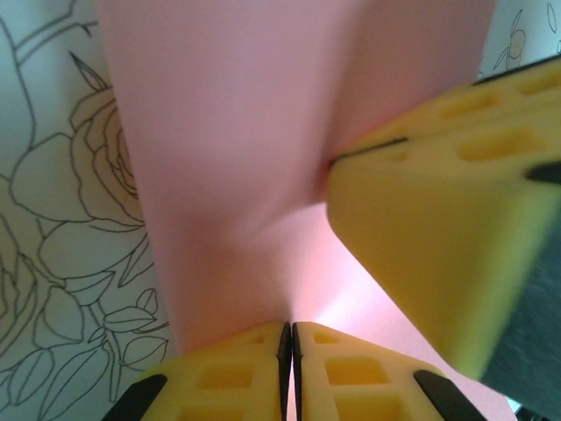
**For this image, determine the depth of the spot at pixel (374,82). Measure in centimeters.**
8.1 centimeters

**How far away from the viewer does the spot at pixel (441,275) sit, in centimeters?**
4.9 centimeters

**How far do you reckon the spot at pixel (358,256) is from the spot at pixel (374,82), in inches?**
1.7 inches

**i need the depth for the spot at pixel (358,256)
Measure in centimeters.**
6.7 centimeters

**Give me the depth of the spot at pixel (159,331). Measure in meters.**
0.071 meters

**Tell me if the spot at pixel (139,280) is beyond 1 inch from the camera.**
Yep

